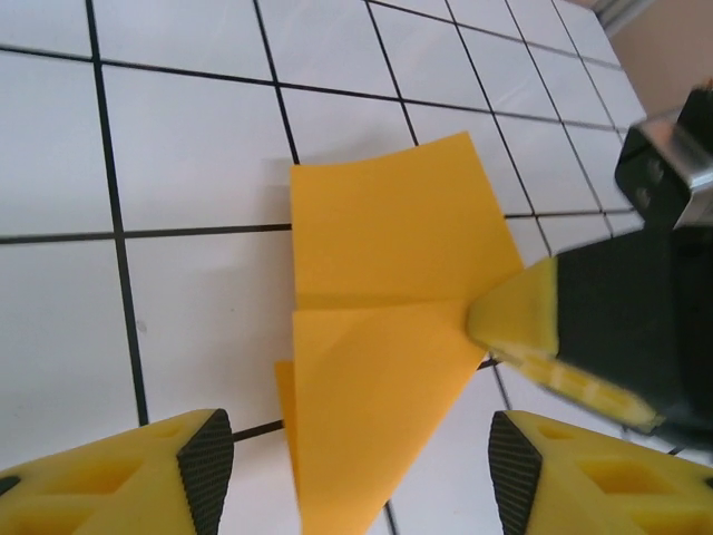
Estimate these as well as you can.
Give me the depth of point (96, 164). Write numbers in words.
eight inches
Point (697, 166) — depth? Write numbers in words.
six inches
what is distance of point (323, 100) to the camera
Write numbers in words.
twelve inches
Which is the far one, point (358, 198) or point (549, 333)?
point (358, 198)
How far does point (549, 333) sit from point (96, 164)? Write numbers in words.
eight inches
does point (310, 149) exceed 16 inches in distance from the camera
Yes or no?
no
Is point (175, 32) at less than 20 inches from the camera? Yes or no?
yes
